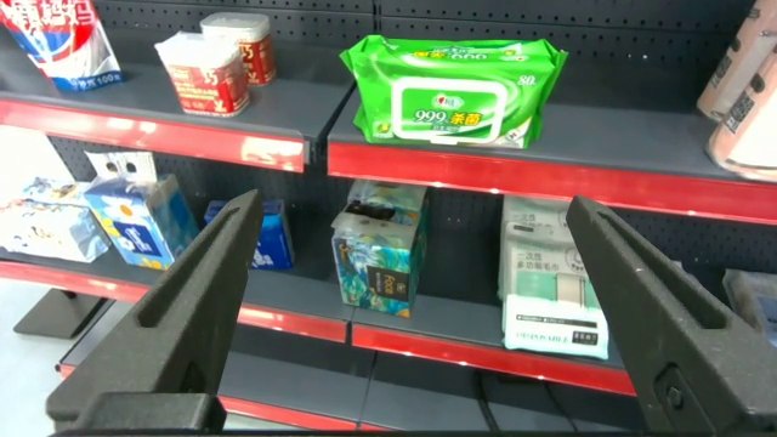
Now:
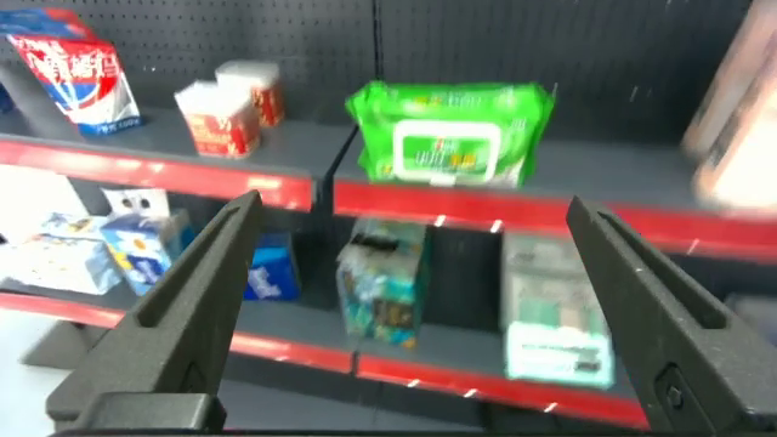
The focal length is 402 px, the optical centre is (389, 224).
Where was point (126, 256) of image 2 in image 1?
[113, 223]
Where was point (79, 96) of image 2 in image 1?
[52, 46]
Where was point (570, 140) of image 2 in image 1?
[577, 102]
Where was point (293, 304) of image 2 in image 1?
[286, 273]
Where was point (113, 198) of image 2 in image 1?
[97, 161]
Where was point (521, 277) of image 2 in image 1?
[520, 247]
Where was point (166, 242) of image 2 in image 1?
[154, 208]
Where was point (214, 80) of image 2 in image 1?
[199, 32]
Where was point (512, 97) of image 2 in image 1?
[520, 53]
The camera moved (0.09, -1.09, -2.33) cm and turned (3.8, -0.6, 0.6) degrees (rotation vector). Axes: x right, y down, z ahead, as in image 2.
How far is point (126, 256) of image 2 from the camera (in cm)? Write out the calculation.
Same point in image 1: (113, 223)
Lens distortion: small
Without the rotation = (113, 223) rotated by (-3.8, 0.6, -0.6) degrees = (119, 252)
Shift in x = 119 - 126 = -7 px, too small to triangulate
Depth by eye ~ 74.6 cm
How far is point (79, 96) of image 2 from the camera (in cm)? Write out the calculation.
Same point in image 1: (52, 46)
Lens distortion: small
Without the rotation = (52, 46) rotated by (-3.8, 0.6, -0.6) degrees = (66, 82)
Shift in y = 82 - 96 = -14 px
Pixels from centre = 82 - 224 = -142 px
Depth = (focal length * move down - pixels from centre * move ahead) / shift = (402 * (-1.09) - (-142) * (-2.33)) / (-14) = (-438.18 - 330.86) / (-14) = -769.04 / (-14) = 54.9 cm
